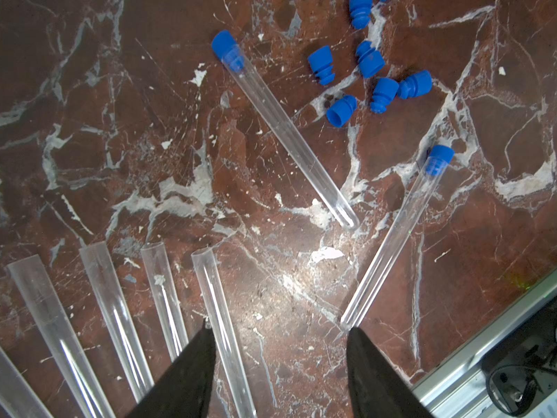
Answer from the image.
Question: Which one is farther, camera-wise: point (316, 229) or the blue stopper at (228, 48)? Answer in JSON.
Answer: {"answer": "point (316, 229)"}

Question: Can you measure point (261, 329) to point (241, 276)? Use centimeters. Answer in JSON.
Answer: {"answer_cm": 4.6}

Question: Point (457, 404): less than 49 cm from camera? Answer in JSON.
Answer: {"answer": true}

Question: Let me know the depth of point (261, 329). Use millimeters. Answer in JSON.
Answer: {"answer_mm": 195}

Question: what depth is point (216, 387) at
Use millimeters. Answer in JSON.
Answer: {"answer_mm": 197}

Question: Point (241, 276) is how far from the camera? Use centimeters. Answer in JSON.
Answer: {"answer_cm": 18.8}

